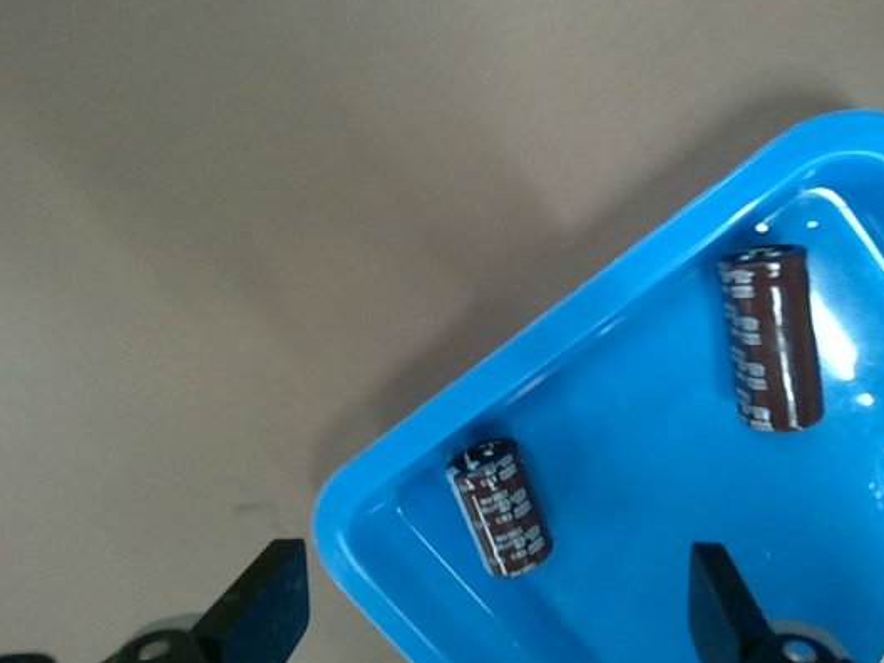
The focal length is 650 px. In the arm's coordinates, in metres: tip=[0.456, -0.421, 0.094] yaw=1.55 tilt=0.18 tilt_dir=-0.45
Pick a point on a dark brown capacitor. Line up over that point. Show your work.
Dark brown capacitor: pixel (762, 278)
Going straight down, the gripper lands at: (532, 424)
Error right in the image ≈ 0.079 m
Error up in the image ≈ 0.064 m
Image right, in the arm's axes = (cos(yaw), sin(yaw)) = (cos(1.55), sin(1.55)) = (0.021, 1.000)
Image up, in the arm's axes = (-sin(yaw), cos(yaw)) = (-1.000, 0.021)
Move = error right × image right + error up × image up = 0.079 × (0.021, 1.000) + 0.064 × (-1.000, 0.021) = (-0.062, 0.080) m
New position = tip + move = (0.456, -0.421) + (-0.062, 0.080) = (0.394, -0.341) m
Distance to move = √((-0.062)² + 0.080²) = 0.101 m
Lined up to begin with (within 0.02 m)? 0.101 ≥ 0.02, so no
